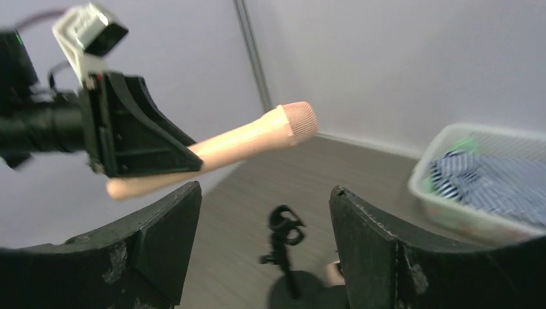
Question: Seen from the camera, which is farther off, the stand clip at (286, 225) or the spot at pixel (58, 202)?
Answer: the spot at pixel (58, 202)

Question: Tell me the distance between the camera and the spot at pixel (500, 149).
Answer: around 59.4 centimeters

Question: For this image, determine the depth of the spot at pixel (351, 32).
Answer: around 69.4 centimeters

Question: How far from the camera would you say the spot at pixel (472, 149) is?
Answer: around 61.8 centimeters

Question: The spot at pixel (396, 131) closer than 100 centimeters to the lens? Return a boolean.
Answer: true

